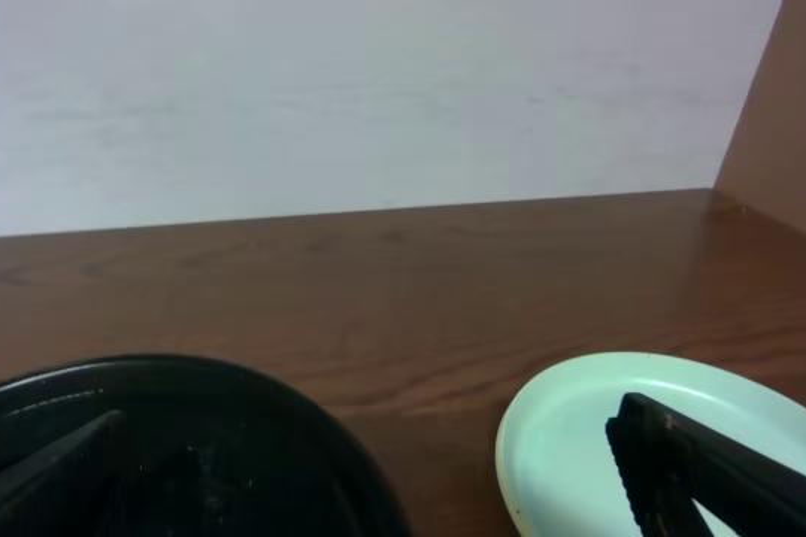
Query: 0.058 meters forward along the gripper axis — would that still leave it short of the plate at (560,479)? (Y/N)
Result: Y.
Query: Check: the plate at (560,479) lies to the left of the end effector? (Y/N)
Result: N.
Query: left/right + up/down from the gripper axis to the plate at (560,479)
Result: Right 0.113 meters; down 0.154 meters.
